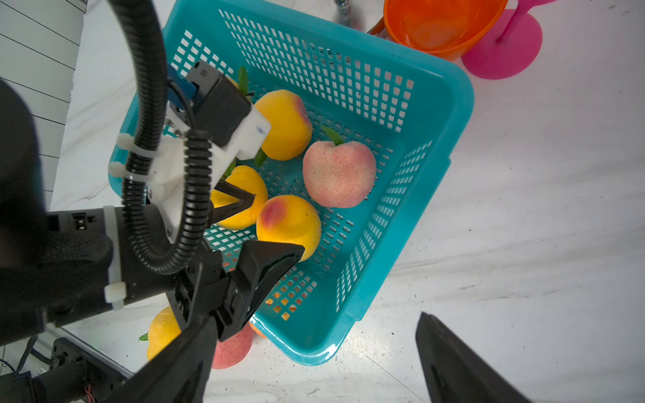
1. What's the range from the camera to the point at (395,269)? (in inches) Round it.
The camera is 11 inches from the point at (395,269).
2. depth of the point at (448,89)
(in inches) Round it.
It's roughly 7 inches from the lens.
3. From the point at (448,89), how far is the point at (395,269)? (in inches) Round it.
The distance is about 7 inches.
4. Say whether the point at (361,255) sits closer to the lens than the point at (155,35) does.
no
5. From this vantage point, how far off is the point at (560,272)? (in inches) Round it.
Depth: 9 inches.
6. Would you say the point at (78,130) or the point at (315,73) is farther from the camera?
The farther one is the point at (78,130).
7. How long would a straight line from the point at (78,130) to the point at (155,35) be? (in inches) Round it.
Roughly 25 inches.
